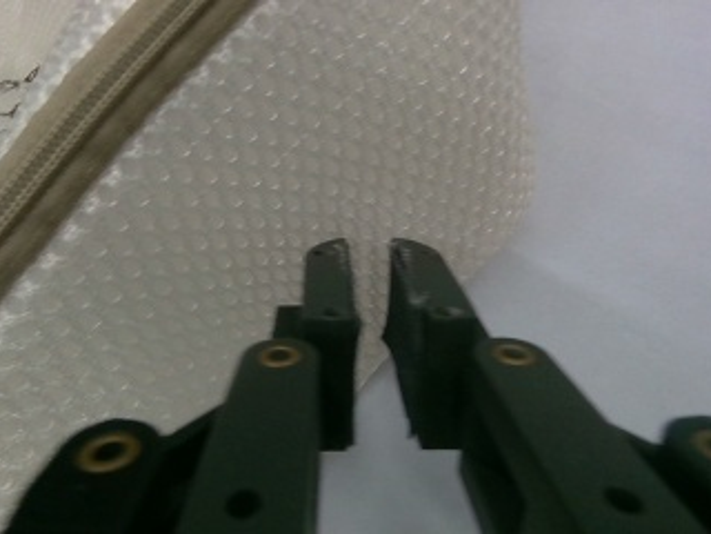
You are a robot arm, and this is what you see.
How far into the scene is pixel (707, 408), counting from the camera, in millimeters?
Approx. 107 mm.
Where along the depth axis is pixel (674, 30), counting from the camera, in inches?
Approx. 5.9 in.
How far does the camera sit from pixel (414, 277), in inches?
Approx. 3.5 in.
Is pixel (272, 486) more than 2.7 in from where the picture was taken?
No.
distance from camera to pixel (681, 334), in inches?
Approx. 4.5 in.
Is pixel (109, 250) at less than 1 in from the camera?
No.
